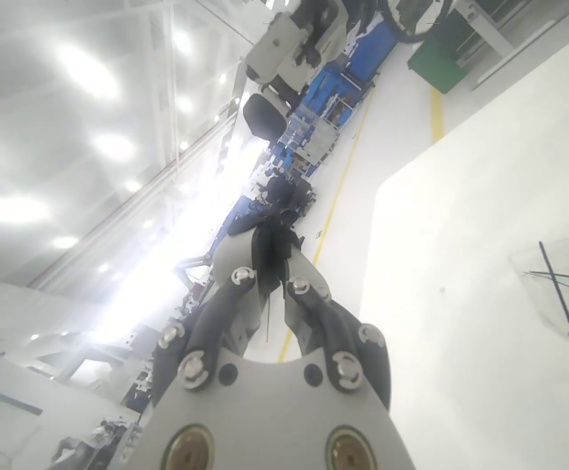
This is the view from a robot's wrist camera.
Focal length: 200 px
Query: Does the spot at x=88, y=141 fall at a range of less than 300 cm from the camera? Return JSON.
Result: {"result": false}
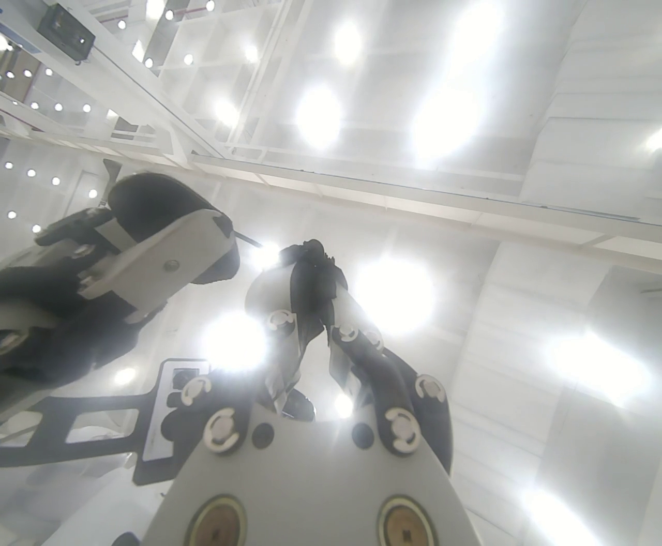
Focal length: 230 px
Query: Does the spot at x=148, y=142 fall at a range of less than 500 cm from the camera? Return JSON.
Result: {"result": false}
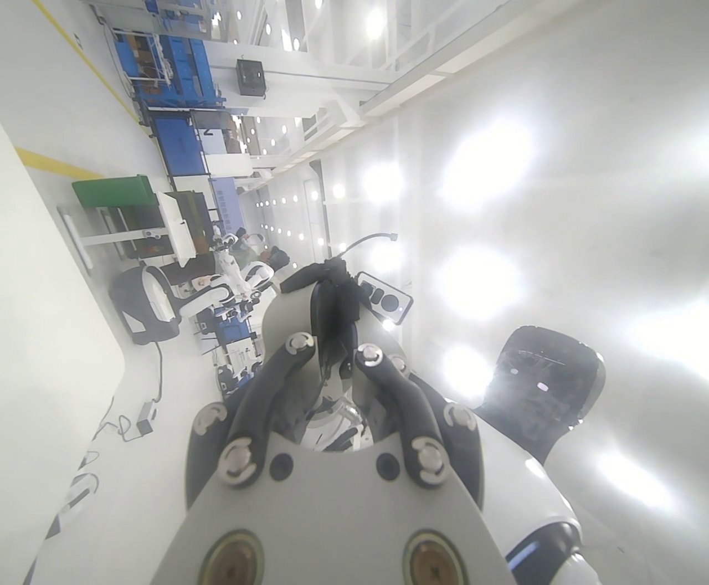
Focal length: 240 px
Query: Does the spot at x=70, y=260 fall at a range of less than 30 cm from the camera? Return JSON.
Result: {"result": false}
